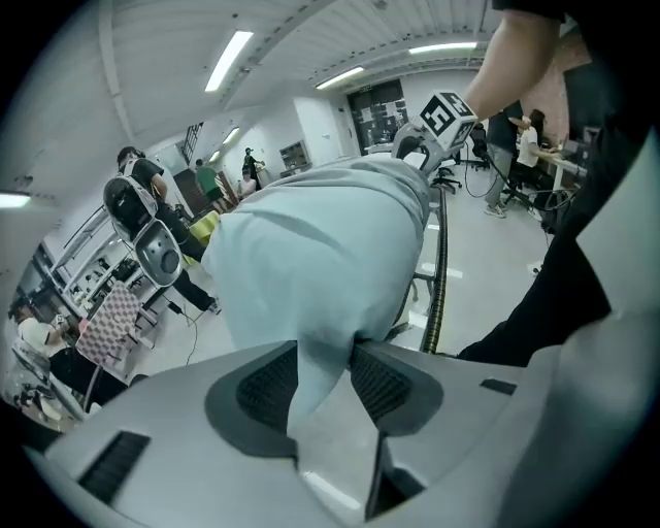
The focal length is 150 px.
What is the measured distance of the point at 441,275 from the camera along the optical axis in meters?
0.213

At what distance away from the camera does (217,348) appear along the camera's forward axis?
98.6cm

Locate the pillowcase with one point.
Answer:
(325, 259)

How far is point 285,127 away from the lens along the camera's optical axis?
3.150 metres

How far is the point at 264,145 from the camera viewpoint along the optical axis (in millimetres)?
3862

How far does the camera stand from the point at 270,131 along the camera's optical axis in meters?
3.419

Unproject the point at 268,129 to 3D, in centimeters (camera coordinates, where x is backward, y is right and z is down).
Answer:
(-339.5, -161.4, -379.6)

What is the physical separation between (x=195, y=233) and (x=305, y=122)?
11.955 ft

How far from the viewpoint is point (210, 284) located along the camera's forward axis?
5.707 feet

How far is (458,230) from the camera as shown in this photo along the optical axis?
127.5 centimetres

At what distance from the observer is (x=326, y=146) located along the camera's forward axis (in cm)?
372.5

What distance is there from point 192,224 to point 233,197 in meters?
4.303

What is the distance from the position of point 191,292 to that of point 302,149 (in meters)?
3.875

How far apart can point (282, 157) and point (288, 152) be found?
336mm

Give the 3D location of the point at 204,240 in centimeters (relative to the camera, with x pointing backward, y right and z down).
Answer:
(-155.9, -143.9, -28.1)
